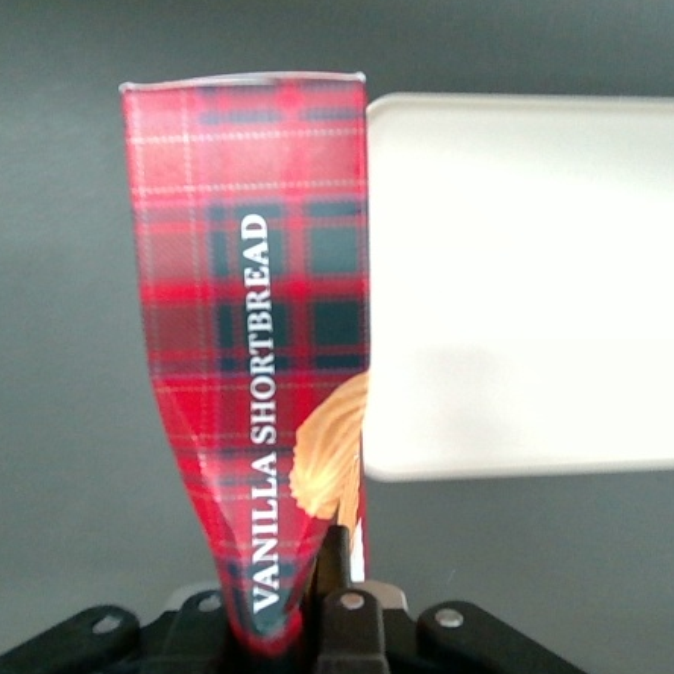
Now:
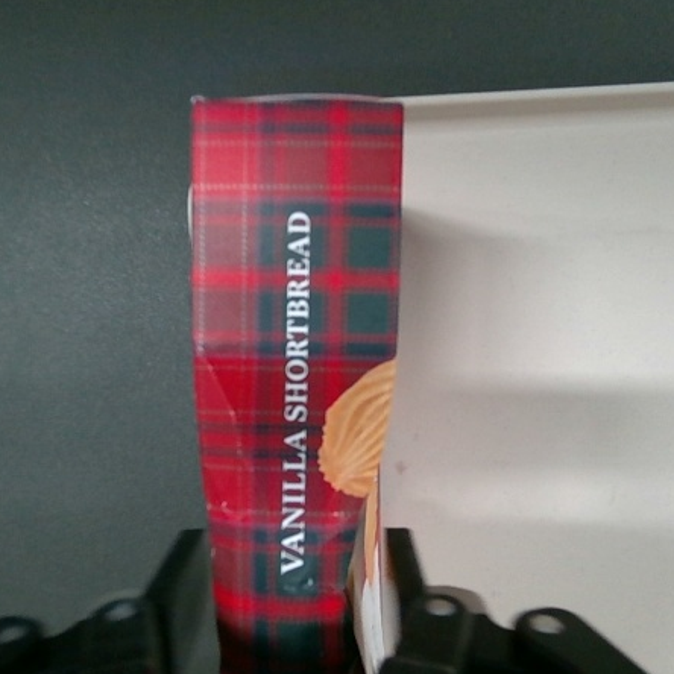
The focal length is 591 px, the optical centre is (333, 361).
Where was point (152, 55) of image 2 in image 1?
[321, 58]
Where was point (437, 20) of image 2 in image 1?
[475, 53]
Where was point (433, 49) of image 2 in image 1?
[472, 69]
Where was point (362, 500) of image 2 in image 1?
moved
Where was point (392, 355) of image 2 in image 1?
moved
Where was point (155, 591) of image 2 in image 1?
on the gripper
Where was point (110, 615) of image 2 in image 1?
on the gripper
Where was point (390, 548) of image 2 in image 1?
on the gripper
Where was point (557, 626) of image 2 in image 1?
on the gripper
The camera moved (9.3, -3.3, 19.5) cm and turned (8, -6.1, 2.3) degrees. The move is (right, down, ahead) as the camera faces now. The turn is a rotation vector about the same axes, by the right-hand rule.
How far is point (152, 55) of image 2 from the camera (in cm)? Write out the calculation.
Match in image 1: (321, 58)
Lens distortion: small
Without the rotation = (321, 58) rotated by (-8, 6.1, -2.3) degrees = (373, 155)
Shift in x = 373 - 152 = 221 px
Pixels from centre = 373 - 333 = 40 px
Depth = (focal length × move right - pixels from centre × move ahead) / shift = (591 × 9.3 - 40 × 19.5) / 221 = (5496.3 - 780) / 221 = 4716.3 / 221 = 21.3 cm
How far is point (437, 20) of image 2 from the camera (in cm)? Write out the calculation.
Match in image 1: (475, 53)
Lens distortion: small
Without the rotation = (475, 53) rotated by (-8, 6.1, -2.3) degrees = (522, 138)
Shift in y = 138 - 20 = 118 px
Pixels from centre = 138 - 361 = -223 px
Depth = (focal length × move down - pixels from centre × move ahead) / shift = (591 × (-3.3) - (-223) × 19.5) / 118 = (-1950.3 - (-4348.5)) / 118 = 2398.2 / 118 = 20.3 cm
